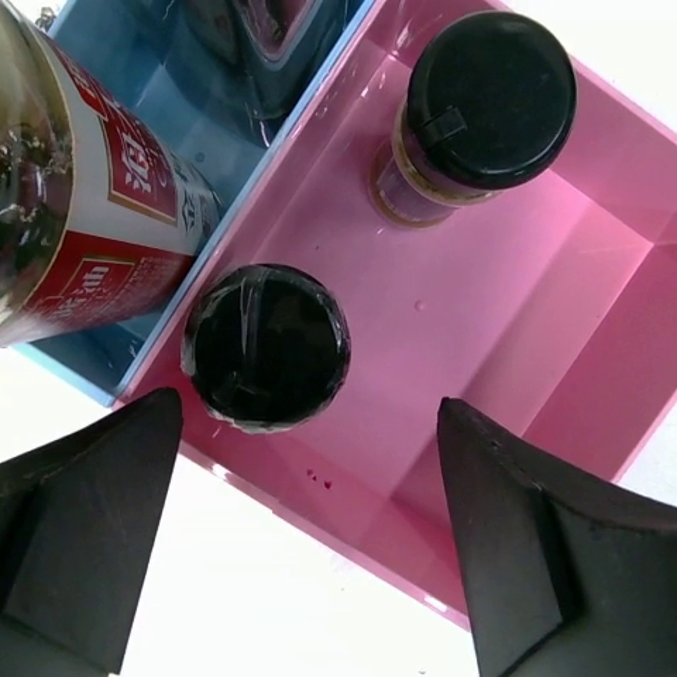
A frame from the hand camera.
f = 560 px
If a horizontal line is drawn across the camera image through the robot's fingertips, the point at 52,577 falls below it.
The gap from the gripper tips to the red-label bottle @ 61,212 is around 84 millimeters.
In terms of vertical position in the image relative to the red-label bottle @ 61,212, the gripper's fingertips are further down.
